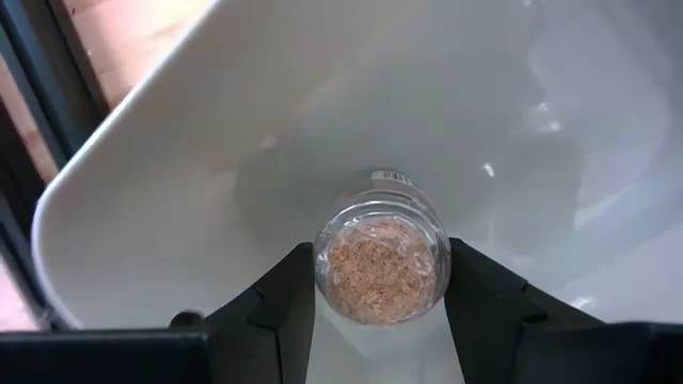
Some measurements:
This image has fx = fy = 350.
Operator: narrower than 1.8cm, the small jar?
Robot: no
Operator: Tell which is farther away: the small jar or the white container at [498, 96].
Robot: It would be the white container.
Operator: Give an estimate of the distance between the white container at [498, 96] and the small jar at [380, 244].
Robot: Roughly 7.6cm.
